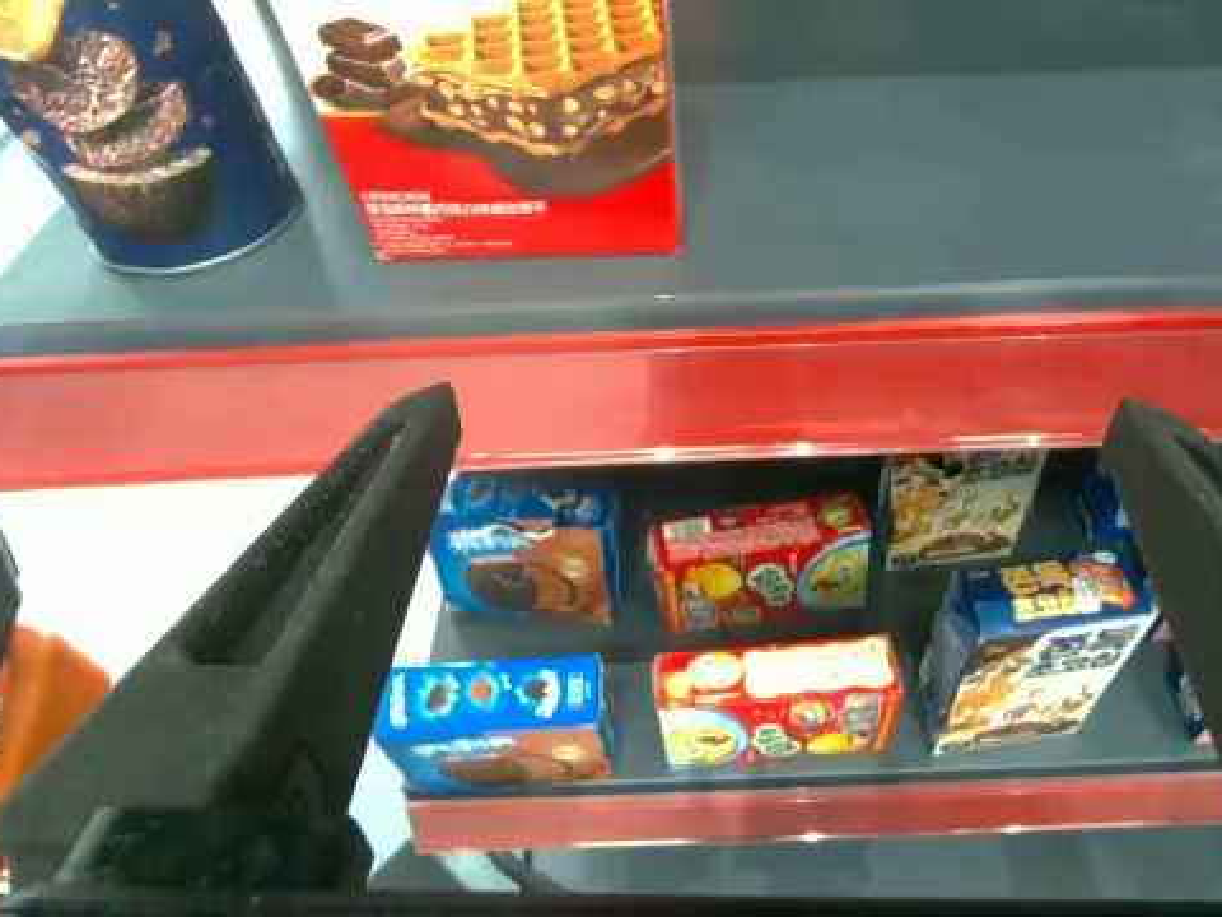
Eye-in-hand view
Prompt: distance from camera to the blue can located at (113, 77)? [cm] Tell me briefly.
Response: Somewhere near 21 cm.

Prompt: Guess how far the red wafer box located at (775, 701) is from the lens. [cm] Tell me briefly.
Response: Estimated at 51 cm.

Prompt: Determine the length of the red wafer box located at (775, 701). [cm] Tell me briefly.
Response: It measures roughly 15 cm.

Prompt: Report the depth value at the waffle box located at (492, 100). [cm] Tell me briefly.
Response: Roughly 21 cm from the viewpoint.

